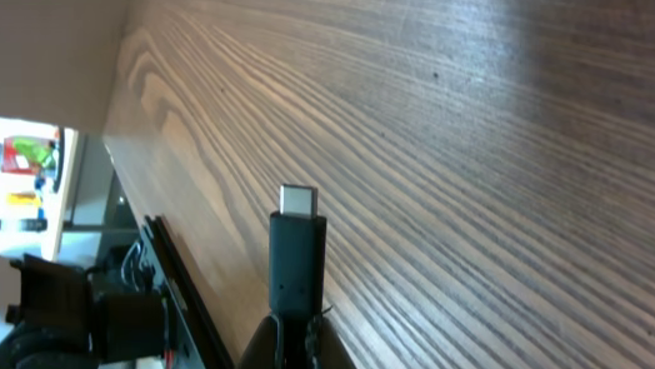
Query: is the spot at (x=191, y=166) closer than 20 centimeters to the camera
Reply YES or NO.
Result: NO.
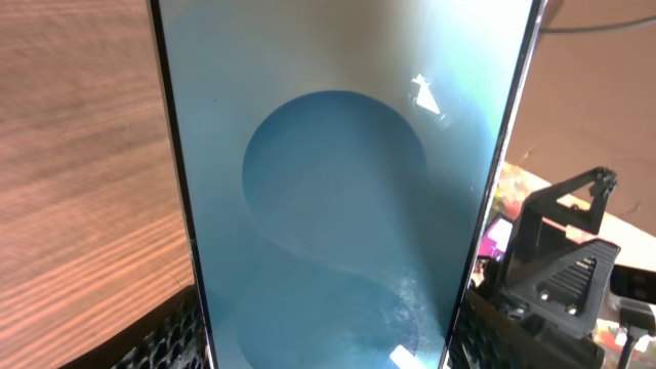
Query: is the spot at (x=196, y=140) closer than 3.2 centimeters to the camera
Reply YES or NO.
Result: NO.
